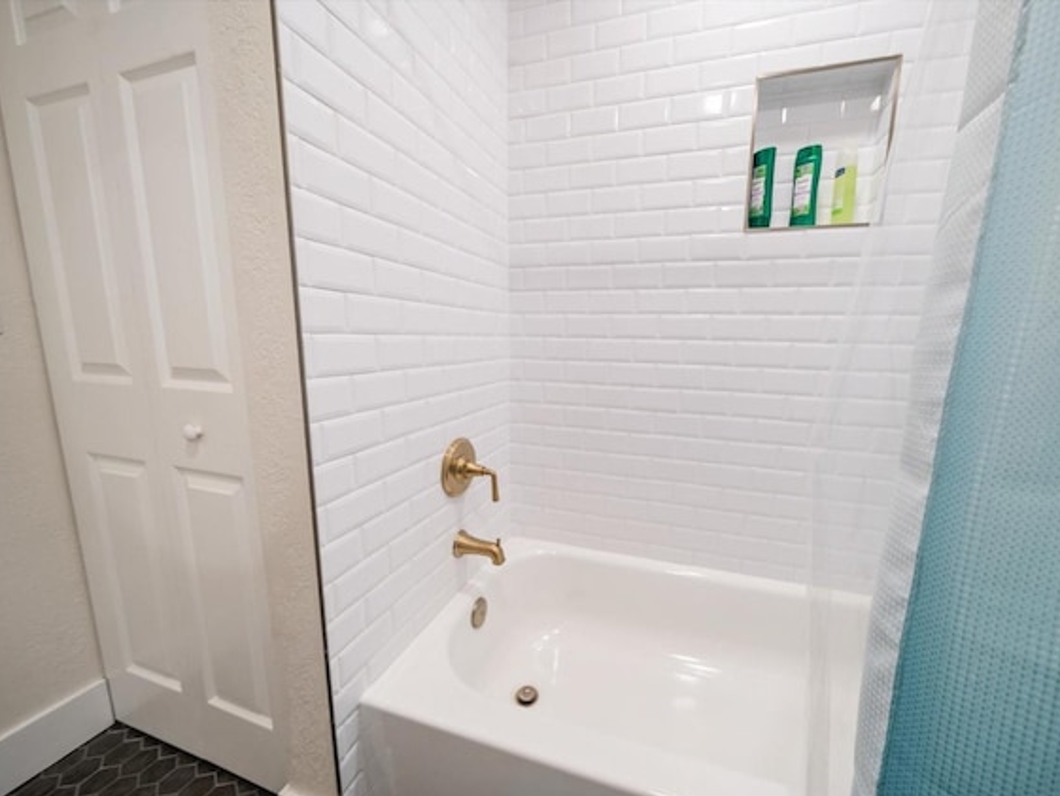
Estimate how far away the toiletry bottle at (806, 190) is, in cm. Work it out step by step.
Edge pixels: (809, 145), (801, 227)
Actual size: about 22.5 cm
Size in the image = sqrt((809 - 801)^2 + (227 - 145)^2) = 82 px
Focal length: about 420 px
Distance = focal length * actual size / size in the image = 420 * 22.5 / 82 = 115.2 cm
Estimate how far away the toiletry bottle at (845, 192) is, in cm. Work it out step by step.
Edge pixels: (847, 149), (841, 225)
Actual size: about 20.4 cm
Size in the image = sqrt((847 - 841)^2 + (225 - 149)^2) = 76 px
Distance = focal length * actual size / size in the image = 420 * 20.4 / 76 = 112.7 cm
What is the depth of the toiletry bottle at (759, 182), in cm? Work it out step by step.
Edge pixels: (764, 147), (758, 228)
Actual size: about 23.0 cm
Size in the image = sqrt((764 - 758)^2 + (228 - 147)^2) = 81 px
Distance = focal length * actual size / size in the image = 420 * 23.0 / 81 = 119.3 cm
